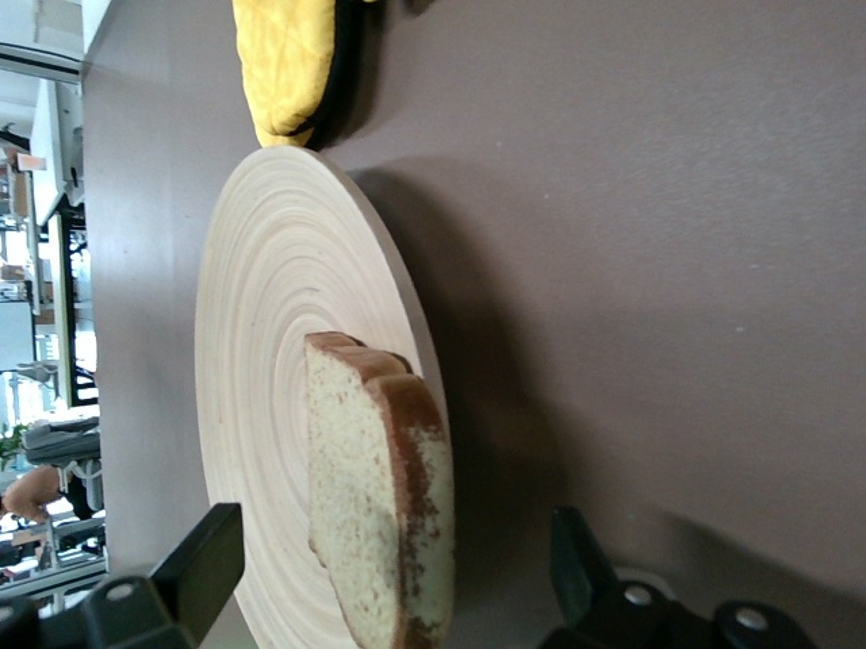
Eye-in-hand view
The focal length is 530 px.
The side offset from the fingertips to the bread works out to 6 mm left.
The horizontal and vertical correction to target the round light-wood plate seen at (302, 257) is 63 mm left and 83 mm up.
In the gripper's forward direction, the gap from the tips to the yellow quilted oven mitt measures 124 mm.
The axial distance from the jaws to the round light-wood plate is 142 mm.
The up/down move of the end effector in its own frame that lines it up with the bread is 21 mm up.
The gripper is lined up with the yellow quilted oven mitt once it moves 64 mm left and 194 mm up.
